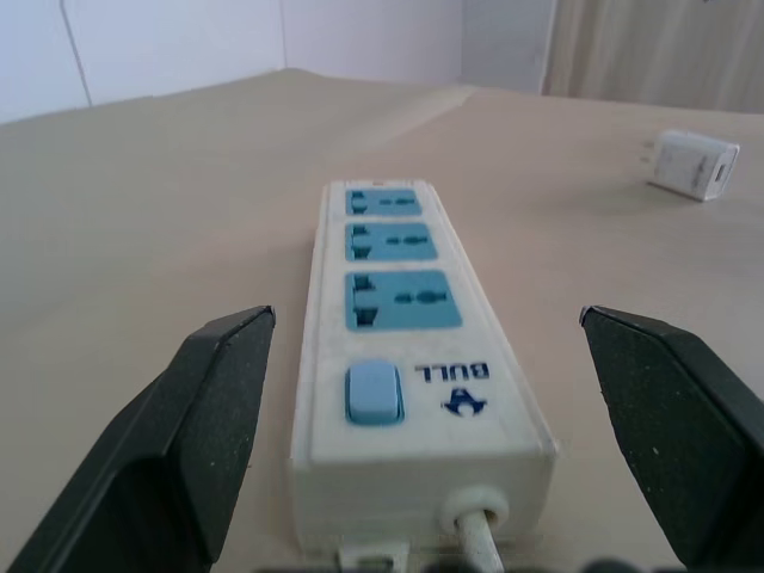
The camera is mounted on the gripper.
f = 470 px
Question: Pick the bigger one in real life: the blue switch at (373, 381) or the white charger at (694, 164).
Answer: The white charger.

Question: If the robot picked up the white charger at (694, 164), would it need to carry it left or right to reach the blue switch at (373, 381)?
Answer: Left.

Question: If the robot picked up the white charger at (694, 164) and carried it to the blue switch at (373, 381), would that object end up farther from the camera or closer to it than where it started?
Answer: Closer.

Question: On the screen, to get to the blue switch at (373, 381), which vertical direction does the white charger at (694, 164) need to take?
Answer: Down.

